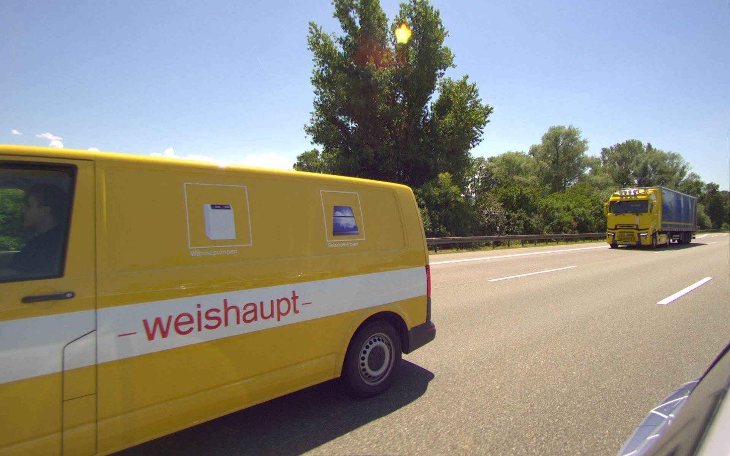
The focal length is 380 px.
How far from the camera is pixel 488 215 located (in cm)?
2878

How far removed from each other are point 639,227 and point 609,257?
34.5 feet

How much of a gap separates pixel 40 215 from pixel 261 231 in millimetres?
1980

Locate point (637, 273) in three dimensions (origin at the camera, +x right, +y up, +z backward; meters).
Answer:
(8.39, -1.45, -11.42)

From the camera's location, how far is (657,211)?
24155 millimetres

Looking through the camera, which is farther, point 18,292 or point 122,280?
point 122,280

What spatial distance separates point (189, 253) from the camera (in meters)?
2.49

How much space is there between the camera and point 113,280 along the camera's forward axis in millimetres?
2033

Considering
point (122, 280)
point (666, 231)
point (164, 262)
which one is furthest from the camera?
point (666, 231)

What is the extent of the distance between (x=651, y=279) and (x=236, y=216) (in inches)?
463

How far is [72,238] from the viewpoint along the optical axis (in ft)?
6.41

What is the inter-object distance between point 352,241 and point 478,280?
24.7ft

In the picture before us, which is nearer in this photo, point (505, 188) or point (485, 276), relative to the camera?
point (485, 276)

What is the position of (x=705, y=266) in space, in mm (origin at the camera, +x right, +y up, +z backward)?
(12189, -1442, -13303)

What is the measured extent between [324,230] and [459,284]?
7040mm

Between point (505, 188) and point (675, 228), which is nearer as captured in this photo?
point (675, 228)

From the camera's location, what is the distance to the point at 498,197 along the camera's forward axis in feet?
101

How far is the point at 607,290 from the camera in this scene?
332 inches

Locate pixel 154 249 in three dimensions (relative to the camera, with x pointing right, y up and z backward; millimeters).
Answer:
(-1265, -154, -2324)

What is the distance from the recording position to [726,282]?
31.5 ft

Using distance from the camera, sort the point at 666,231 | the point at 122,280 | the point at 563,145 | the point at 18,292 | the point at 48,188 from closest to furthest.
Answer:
the point at 18,292 < the point at 122,280 < the point at 48,188 < the point at 666,231 < the point at 563,145

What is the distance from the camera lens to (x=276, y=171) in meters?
2.87

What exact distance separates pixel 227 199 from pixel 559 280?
962cm
